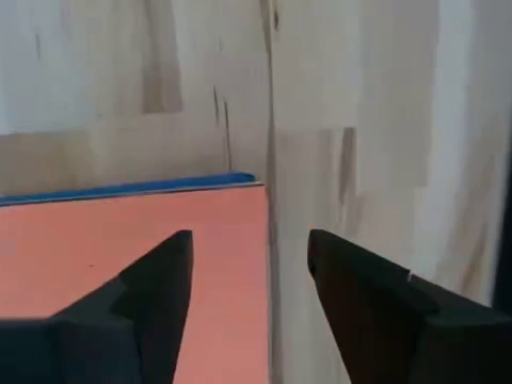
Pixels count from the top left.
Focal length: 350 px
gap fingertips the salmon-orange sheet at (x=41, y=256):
10.9 cm
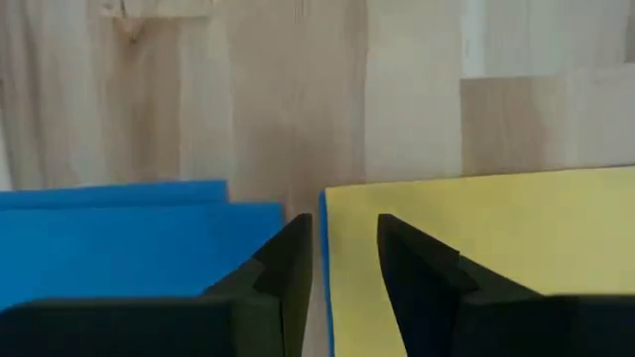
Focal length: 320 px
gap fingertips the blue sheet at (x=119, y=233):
7.9 cm
